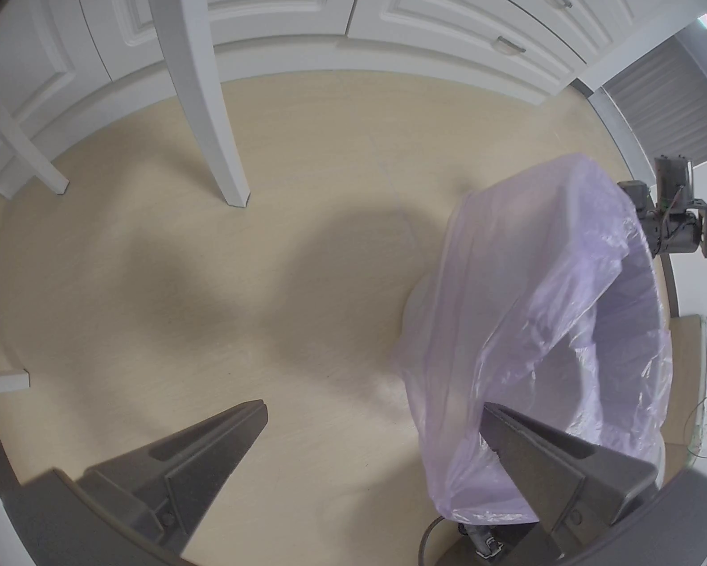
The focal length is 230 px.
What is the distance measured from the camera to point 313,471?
0.235m

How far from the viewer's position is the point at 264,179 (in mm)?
301

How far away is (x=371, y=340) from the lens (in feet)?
0.943

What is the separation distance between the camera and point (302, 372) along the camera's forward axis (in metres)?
0.262

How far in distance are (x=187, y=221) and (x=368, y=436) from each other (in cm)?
36.3

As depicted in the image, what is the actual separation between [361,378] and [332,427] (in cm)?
7.1

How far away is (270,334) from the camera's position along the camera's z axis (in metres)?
0.263

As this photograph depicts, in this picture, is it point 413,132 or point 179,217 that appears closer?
point 179,217

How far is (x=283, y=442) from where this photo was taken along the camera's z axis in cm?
23.8

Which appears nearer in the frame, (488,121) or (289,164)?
(289,164)

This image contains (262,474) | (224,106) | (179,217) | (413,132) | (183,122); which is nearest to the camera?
(224,106)

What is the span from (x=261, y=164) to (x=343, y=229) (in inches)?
6.12

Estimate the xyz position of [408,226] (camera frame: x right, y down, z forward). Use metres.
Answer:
(0.081, -0.085, 0.335)

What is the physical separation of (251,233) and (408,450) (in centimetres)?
35.5

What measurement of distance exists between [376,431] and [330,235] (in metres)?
0.264

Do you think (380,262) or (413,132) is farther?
(413,132)

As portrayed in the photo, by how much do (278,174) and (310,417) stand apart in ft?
1.066

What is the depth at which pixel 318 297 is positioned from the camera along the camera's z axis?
285 mm

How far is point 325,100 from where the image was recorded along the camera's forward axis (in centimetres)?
35.4

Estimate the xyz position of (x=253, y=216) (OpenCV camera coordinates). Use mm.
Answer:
(-131, -87, 287)

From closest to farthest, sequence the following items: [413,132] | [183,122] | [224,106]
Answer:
[224,106] < [183,122] < [413,132]

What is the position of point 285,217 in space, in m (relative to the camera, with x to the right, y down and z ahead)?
(-0.091, -0.087, 0.296)

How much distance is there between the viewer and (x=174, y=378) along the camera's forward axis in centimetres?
22.6
